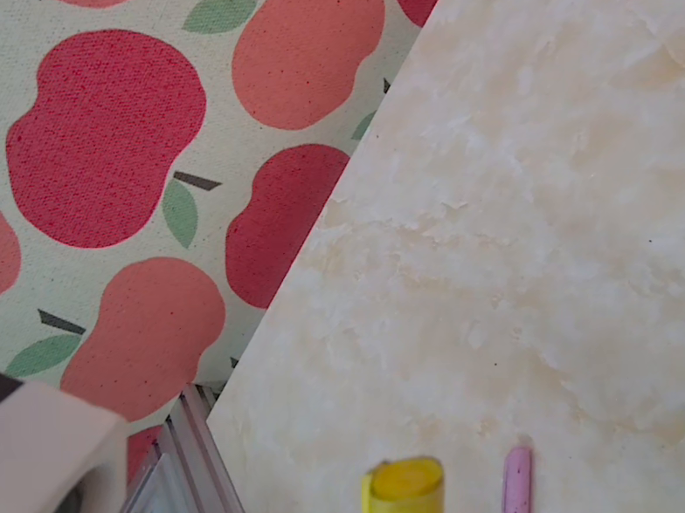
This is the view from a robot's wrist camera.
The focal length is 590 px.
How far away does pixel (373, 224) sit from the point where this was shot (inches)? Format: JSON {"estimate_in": 20.3}
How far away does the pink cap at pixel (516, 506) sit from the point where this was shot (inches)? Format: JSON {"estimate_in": 12.9}
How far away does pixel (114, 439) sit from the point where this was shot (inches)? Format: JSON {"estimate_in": 4.6}
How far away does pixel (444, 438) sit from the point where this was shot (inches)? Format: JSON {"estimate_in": 15.4}
